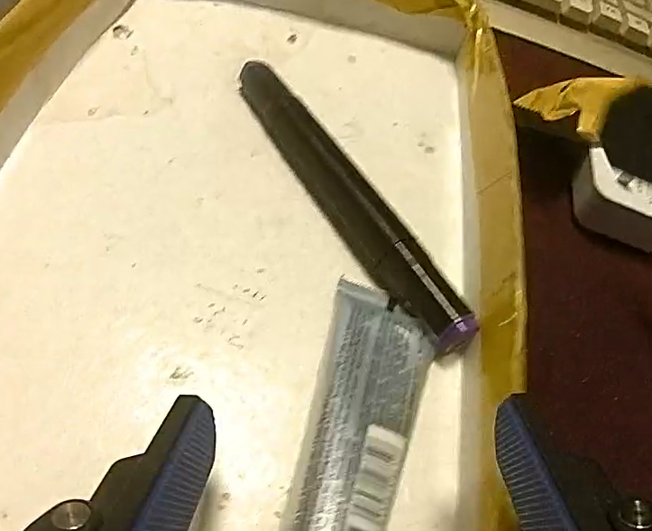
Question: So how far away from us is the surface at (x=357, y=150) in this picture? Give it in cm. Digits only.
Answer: 22.0

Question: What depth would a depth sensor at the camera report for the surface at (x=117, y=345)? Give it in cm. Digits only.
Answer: 15.5

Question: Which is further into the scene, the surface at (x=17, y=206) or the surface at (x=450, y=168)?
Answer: surface at (x=450, y=168)

